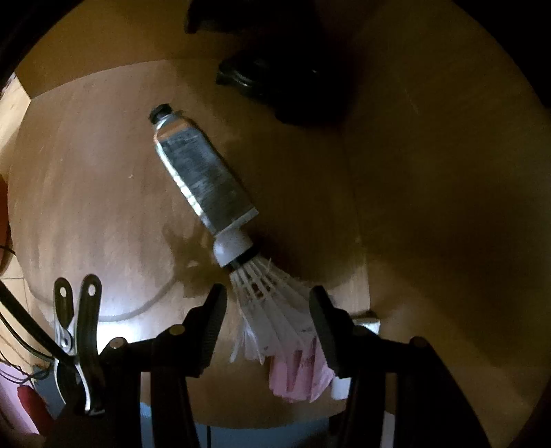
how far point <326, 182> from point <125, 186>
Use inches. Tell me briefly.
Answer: Straight-line distance, point <326, 182> to point <125, 186>: 6 inches.
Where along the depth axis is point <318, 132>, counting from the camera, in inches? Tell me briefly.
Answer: The camera depth at point <318, 132> is 7 inches.
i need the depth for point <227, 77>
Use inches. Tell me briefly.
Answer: The camera is separated from point <227, 77> by 5 inches.
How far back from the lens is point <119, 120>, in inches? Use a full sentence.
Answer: From where the picture was taken, point <119, 120> is about 5 inches away.
